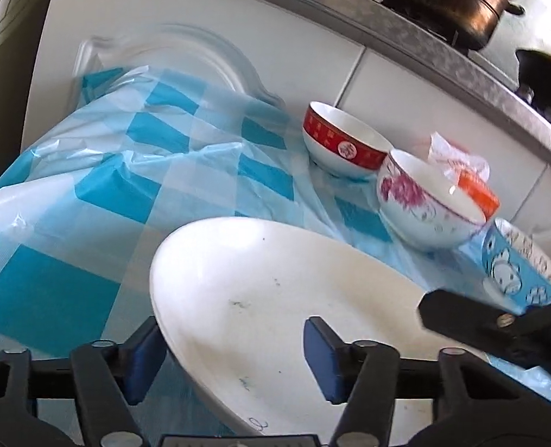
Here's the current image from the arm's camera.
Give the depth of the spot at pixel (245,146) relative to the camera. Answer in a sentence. The camera is 0.382 m from the spot at pixel (245,146).
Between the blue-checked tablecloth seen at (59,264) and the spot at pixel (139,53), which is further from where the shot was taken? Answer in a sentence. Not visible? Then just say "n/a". That would be the spot at pixel (139,53).
